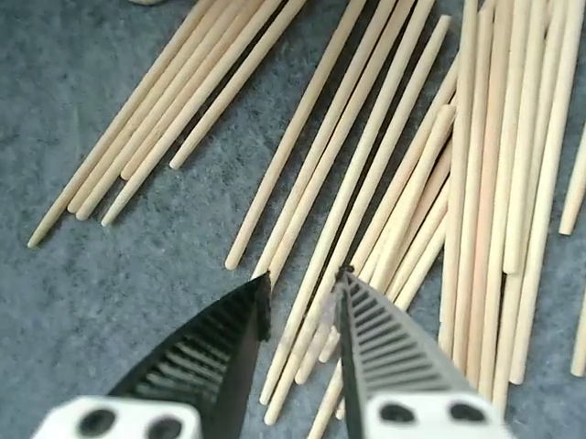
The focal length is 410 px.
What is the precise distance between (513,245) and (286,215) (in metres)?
0.091

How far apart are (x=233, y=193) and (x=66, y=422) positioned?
12.5 centimetres

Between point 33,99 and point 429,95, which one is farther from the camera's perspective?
point 33,99

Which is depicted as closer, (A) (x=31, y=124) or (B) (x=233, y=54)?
(B) (x=233, y=54)

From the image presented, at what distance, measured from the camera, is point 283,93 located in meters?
0.175

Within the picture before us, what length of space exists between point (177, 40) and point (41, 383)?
7.93 inches

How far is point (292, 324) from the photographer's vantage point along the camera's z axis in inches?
7.49

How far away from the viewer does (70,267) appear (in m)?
0.214

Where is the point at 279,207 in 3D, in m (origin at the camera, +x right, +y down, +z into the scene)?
(-0.006, -0.005, 0.183)

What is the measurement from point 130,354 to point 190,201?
0.090 metres

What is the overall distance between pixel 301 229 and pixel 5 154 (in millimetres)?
157

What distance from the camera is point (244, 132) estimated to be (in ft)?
0.593

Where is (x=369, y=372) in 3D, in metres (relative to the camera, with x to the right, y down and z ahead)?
(0.016, 0.032, 0.086)

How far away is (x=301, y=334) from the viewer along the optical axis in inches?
7.51

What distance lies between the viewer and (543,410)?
174mm

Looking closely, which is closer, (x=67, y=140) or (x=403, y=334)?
(x=403, y=334)

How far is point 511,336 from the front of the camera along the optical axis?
0.555 feet

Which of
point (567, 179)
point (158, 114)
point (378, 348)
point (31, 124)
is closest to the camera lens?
point (378, 348)

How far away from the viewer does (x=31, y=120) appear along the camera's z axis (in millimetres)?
204

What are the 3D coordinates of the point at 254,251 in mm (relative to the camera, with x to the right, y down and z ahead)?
(-18, 15, 190)

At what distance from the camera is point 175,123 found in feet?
0.599

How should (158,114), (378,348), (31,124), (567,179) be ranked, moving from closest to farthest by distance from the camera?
(378,348) → (567,179) → (158,114) → (31,124)

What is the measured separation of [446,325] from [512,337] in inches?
1.01
